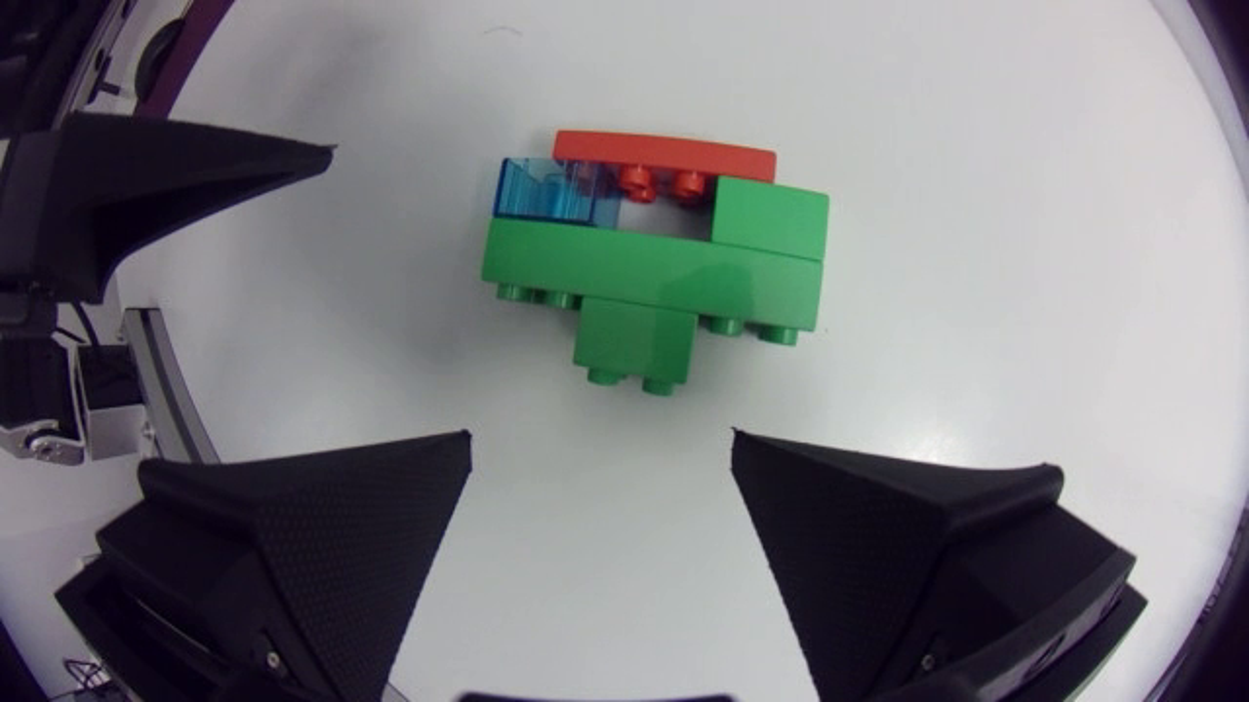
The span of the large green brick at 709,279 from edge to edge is 1.8 centimeters.
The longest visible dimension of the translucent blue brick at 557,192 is 3.7 centimeters.
